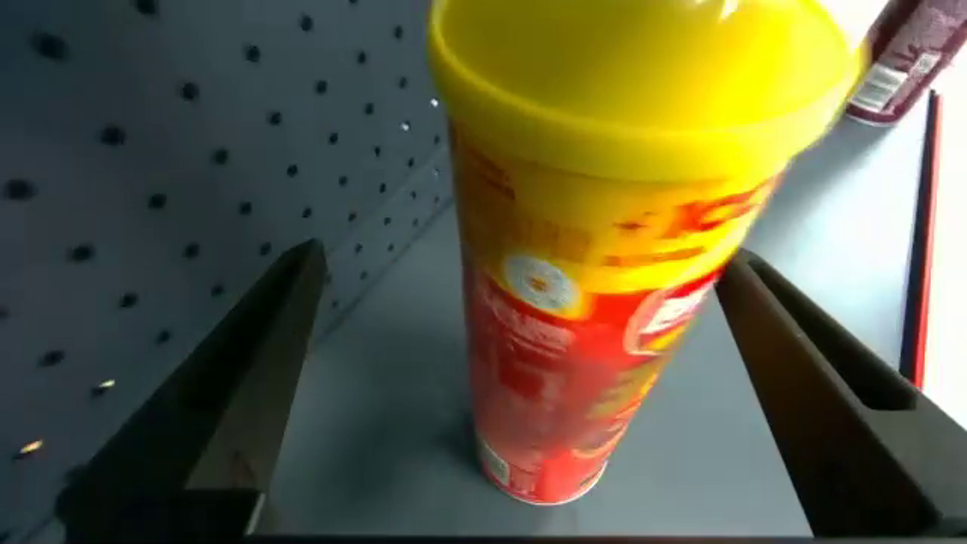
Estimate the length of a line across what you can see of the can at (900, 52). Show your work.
True size: about 5.9 cm
Edges: (870, 33), (936, 76)
Size in pixels = sqrt((936 - 870)^2 + (76 - 33)^2) = 79 px
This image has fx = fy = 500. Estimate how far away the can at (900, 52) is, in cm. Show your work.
Depth = focal length * true size / size in pixels = 500 * 5.9 / 79 = 37.3 cm
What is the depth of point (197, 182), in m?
0.166
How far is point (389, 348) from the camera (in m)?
0.280
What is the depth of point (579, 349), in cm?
11.3
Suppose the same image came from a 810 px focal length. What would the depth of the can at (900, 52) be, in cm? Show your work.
Depth = focal length * true size / size in pixels = 810 * 5.9 / 79 = 60.5 cm
